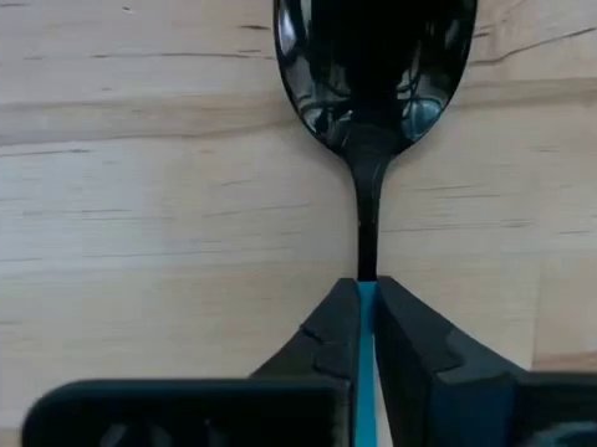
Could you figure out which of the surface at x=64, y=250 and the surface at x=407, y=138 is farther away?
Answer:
The surface at x=64, y=250.
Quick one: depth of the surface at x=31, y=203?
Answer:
10.9 centimetres.
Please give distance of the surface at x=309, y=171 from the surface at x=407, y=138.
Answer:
2.6 centimetres.
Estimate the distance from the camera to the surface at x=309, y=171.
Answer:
10.2 centimetres.
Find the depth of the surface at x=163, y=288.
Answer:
11.2 centimetres.
